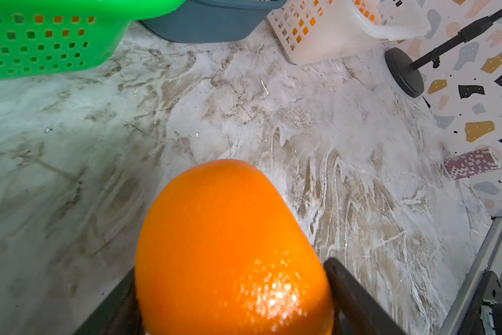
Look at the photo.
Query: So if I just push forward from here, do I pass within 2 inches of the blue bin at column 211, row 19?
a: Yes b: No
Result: b
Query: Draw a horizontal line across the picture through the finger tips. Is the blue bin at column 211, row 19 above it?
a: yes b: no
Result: a
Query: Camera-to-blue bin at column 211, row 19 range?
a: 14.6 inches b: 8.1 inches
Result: b
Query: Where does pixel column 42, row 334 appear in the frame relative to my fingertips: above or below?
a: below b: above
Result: a
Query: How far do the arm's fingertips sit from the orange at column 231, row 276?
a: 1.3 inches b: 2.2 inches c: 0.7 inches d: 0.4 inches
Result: a
